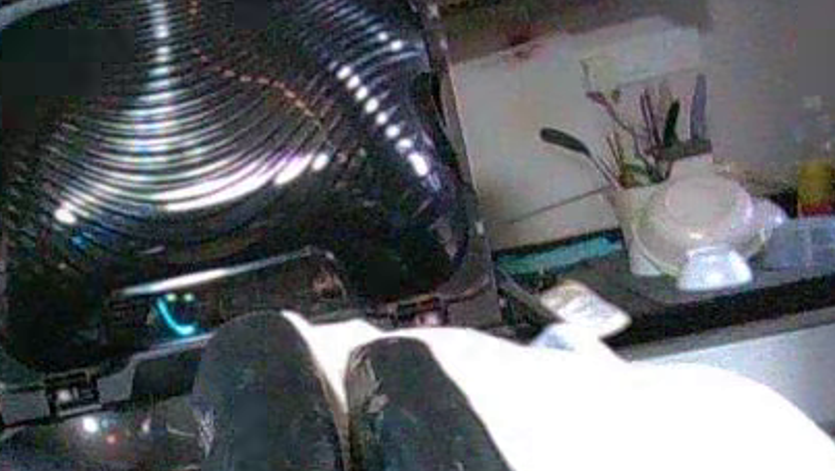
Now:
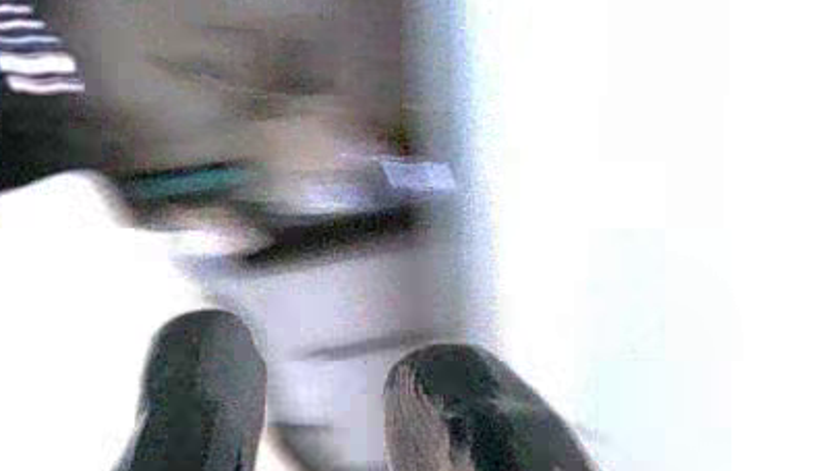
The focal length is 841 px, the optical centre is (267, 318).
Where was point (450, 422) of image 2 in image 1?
on the gripper
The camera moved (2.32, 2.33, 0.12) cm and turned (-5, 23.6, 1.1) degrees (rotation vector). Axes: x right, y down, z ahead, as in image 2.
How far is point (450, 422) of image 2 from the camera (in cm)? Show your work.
Same point in image 1: it moves with the camera, so can't triangulate
Estimated depth ≈ 7.8 cm
